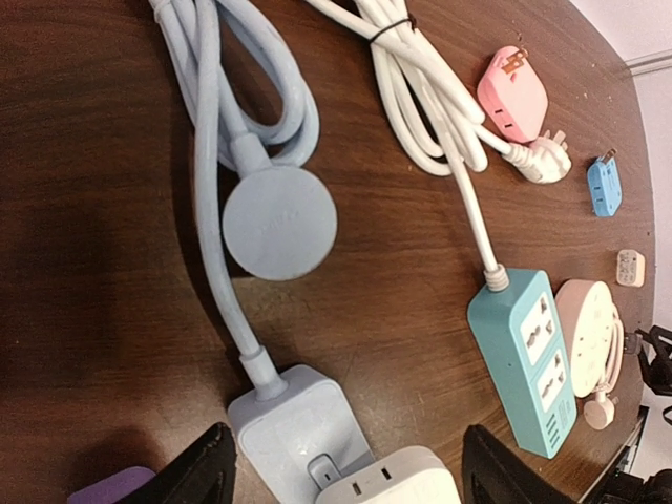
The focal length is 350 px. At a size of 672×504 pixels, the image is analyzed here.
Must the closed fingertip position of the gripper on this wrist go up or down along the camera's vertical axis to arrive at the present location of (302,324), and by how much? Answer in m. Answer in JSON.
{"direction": "up", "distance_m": 0.026}

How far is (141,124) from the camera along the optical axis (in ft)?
0.369

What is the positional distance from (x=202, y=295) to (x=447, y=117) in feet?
0.462

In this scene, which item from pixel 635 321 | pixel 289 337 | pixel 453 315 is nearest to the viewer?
pixel 289 337

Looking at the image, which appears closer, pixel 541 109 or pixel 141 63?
pixel 141 63

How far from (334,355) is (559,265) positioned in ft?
0.695

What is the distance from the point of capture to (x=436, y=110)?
0.532 ft

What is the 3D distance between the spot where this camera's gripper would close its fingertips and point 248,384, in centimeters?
6.0

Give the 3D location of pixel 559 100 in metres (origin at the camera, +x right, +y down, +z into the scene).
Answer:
(0.201, -0.152, 0.266)

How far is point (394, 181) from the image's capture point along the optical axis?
17.0 cm

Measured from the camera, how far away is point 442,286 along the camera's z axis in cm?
18.7

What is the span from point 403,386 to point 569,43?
40.9 cm

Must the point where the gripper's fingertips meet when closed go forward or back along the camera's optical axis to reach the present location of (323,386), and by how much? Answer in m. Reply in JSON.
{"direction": "forward", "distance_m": 0.030}

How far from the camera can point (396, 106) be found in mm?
161

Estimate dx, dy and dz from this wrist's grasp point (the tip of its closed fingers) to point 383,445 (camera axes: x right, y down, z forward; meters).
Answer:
(0.019, 0.045, 0.078)

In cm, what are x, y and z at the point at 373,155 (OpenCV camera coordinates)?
(1.3, -5.1, 16.4)

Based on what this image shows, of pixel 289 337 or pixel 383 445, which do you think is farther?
pixel 383 445

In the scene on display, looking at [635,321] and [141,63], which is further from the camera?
[635,321]

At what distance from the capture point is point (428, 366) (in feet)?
0.605

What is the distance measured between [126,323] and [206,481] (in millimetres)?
70

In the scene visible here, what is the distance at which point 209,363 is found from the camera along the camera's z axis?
0.128 meters

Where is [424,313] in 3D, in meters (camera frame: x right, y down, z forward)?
(0.042, 0.027, 0.182)

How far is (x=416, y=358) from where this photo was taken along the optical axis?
0.180m

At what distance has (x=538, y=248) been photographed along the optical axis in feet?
0.780

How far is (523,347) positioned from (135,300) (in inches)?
7.61

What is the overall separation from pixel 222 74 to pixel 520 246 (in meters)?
0.211

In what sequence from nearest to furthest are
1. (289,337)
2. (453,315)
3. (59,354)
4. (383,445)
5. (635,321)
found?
(59,354)
(289,337)
(383,445)
(453,315)
(635,321)
